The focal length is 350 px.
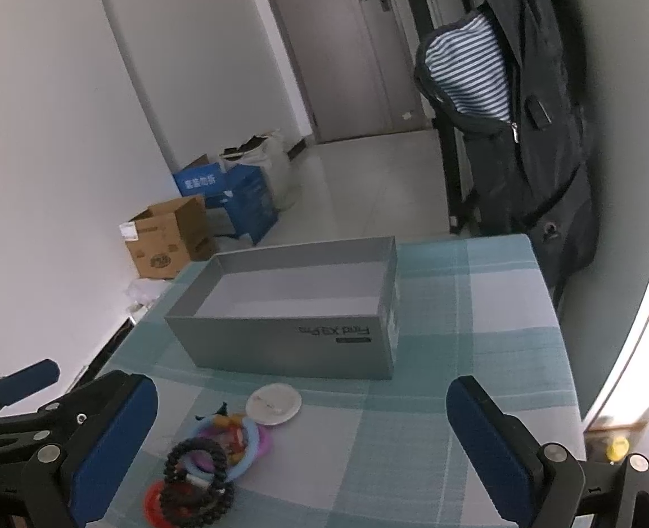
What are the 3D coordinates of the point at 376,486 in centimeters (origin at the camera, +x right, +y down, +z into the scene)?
(3.2, 13.0, 17.2)

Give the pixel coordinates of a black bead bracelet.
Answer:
[196, 484]

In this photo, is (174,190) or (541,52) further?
(174,190)

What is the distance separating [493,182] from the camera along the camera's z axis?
40.5cm

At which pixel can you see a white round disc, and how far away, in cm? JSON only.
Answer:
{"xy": [273, 403], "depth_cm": 24.2}

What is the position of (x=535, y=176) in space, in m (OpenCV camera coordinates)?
(0.253, -0.106, 0.350)

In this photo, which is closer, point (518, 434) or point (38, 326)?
point (518, 434)

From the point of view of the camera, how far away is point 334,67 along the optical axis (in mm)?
2199

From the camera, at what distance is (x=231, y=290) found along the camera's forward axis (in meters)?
0.358

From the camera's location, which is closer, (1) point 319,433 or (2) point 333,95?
(1) point 319,433

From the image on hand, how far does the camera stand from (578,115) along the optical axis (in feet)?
0.949

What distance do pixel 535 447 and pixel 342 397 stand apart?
18.4 centimetres

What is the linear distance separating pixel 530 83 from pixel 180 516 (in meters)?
0.499

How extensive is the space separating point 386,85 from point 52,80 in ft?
6.702

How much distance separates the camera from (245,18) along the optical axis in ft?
5.934

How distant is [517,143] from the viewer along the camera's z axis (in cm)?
35.1

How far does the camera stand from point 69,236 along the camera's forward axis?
0.896 m

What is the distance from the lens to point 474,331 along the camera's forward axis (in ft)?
0.822

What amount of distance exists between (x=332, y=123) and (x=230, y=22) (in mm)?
1082
